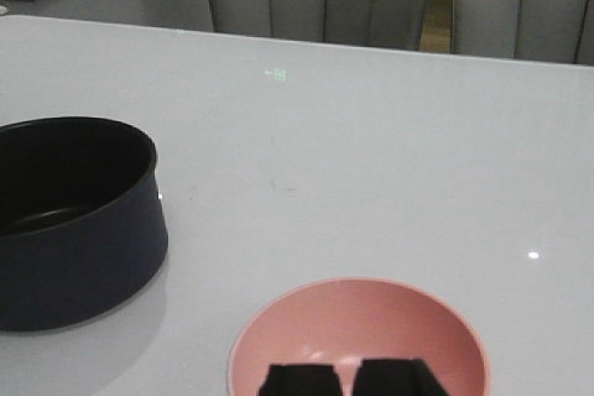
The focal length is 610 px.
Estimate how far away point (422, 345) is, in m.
0.358
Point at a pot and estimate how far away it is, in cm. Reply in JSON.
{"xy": [55, 235], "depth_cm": 36.7}
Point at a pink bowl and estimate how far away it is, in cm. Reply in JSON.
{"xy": [338, 322], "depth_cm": 37.1}
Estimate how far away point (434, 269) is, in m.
0.463
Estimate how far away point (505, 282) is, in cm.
45.0
